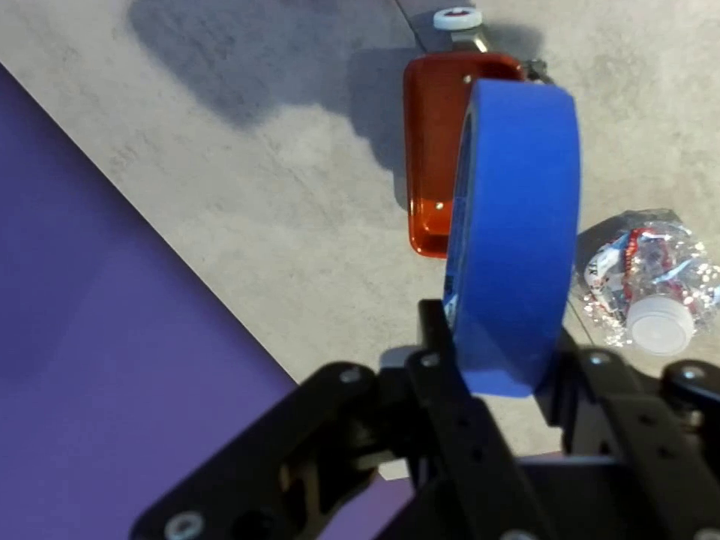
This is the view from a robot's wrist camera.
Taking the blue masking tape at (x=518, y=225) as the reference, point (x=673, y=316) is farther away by 11.6 cm.
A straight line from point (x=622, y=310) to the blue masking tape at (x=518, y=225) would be 18.6 cm long.
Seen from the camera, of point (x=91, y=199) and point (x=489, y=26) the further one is point (x=91, y=199).
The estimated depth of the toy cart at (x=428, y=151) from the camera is 25.7 cm.
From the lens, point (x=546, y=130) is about 13.4 cm away.
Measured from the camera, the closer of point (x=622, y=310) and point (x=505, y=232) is point (x=505, y=232).
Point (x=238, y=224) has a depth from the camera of 35.8 cm.
